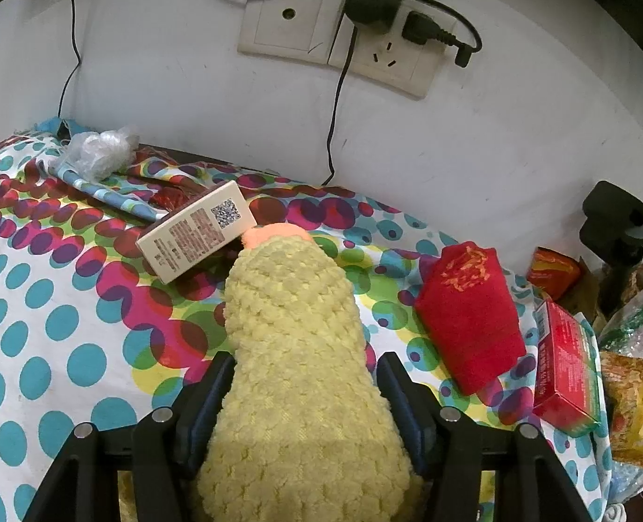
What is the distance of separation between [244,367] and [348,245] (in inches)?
4.68

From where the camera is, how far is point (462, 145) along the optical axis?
0.720 feet

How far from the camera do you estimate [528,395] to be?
0.427 feet

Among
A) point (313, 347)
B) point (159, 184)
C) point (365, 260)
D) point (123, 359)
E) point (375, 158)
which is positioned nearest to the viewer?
point (313, 347)

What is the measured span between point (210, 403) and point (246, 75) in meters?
0.265

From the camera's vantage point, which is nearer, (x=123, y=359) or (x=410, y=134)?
(x=123, y=359)

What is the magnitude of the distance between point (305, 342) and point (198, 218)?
95 millimetres

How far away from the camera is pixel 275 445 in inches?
2.32

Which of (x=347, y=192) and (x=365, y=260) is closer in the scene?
(x=365, y=260)

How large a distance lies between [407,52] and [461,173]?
119 mm

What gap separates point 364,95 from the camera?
0.706 feet

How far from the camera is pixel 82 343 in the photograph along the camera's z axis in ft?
0.352

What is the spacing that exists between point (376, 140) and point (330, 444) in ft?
0.787

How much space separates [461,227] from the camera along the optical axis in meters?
0.267

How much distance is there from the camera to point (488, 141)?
8.26 inches

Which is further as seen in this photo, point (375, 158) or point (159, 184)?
point (375, 158)

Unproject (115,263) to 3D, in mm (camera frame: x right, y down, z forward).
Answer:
(-131, -1, 150)

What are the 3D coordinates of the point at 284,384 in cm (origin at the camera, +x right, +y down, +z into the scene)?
(-1.0, 3.5, 7.6)

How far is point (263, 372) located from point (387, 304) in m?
0.119

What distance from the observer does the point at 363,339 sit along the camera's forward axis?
0.107 metres

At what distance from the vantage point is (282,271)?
0.113m

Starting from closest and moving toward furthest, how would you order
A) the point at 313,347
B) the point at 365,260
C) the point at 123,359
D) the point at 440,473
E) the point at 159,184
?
the point at 440,473 < the point at 313,347 < the point at 123,359 < the point at 365,260 < the point at 159,184

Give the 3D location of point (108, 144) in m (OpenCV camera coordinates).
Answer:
(-0.187, -0.110, 0.190)
